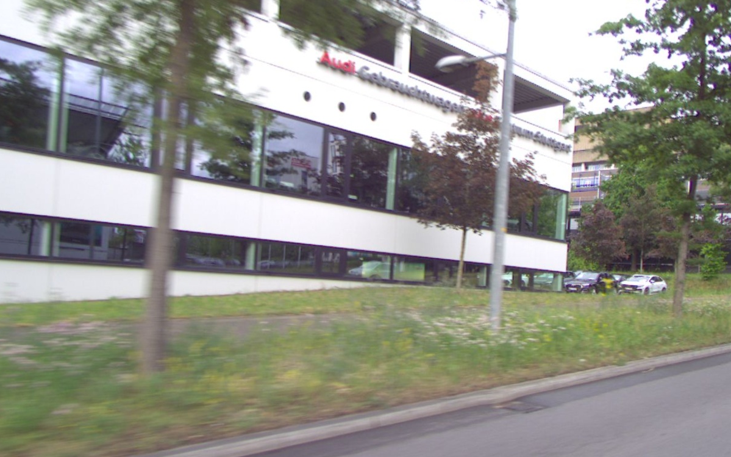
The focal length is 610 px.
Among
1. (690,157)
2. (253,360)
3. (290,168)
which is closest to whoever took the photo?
(253,360)

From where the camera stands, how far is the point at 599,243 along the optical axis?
135 ft

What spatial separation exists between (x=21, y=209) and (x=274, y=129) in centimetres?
1092

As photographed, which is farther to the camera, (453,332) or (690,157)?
(690,157)

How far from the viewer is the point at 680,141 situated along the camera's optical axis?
13.9 m

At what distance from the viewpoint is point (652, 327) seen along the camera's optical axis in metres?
12.0

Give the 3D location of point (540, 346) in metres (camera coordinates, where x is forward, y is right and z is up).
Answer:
(9.28, 2.70, -1.76)

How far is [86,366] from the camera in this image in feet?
17.9

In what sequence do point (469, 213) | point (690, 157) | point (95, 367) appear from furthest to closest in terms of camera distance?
1. point (469, 213)
2. point (690, 157)
3. point (95, 367)

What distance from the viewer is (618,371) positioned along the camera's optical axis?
29.0ft

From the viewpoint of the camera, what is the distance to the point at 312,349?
750cm

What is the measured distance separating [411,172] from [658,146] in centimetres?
1892

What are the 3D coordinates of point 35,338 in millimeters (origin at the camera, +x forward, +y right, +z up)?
(6320, -3516, -1127)

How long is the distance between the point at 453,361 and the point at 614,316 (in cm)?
598

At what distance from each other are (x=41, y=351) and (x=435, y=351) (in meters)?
4.61

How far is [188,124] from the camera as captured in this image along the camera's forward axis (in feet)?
20.2

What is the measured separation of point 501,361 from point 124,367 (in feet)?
15.7

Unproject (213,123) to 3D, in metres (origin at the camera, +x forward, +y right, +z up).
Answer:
(5.58, -1.39, 0.92)

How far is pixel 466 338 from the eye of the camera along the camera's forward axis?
327 inches

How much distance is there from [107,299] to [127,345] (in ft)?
30.2

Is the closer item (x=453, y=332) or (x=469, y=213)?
(x=453, y=332)

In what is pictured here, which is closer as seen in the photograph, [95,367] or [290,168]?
[95,367]

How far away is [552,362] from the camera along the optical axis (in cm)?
851
